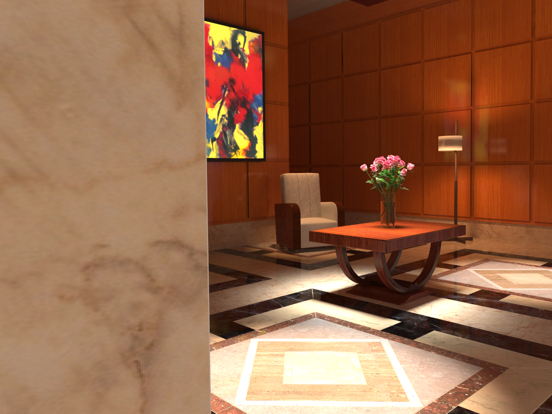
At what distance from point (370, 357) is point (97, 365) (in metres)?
2.56

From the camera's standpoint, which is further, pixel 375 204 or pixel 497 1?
pixel 375 204

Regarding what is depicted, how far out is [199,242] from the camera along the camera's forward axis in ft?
0.94

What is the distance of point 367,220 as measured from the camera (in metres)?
8.35

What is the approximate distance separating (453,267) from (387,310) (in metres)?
1.77

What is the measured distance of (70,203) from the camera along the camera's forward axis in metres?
0.24

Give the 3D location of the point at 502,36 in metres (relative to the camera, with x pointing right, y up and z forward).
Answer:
(3.09, 2.07, 6.52)

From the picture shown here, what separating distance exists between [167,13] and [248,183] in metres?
6.17

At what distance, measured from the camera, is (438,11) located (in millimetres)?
7189

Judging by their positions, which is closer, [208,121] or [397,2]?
[208,121]

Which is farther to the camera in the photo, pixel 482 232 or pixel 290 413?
pixel 482 232

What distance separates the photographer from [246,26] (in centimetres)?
631

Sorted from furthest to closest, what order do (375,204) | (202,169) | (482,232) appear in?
(375,204) → (482,232) → (202,169)

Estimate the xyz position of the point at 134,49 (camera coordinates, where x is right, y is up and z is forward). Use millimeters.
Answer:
(-76, 74, 255)

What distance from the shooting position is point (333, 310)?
345 cm

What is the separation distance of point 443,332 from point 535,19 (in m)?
5.04

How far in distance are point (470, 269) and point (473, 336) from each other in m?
2.04

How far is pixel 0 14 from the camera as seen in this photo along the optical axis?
212 mm

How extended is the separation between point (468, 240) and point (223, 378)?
5156mm

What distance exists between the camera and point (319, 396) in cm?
216

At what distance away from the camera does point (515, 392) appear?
2175 millimetres

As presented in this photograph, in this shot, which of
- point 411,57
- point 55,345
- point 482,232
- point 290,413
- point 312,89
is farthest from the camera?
point 312,89

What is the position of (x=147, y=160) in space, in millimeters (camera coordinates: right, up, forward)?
(-71, 15, 262)
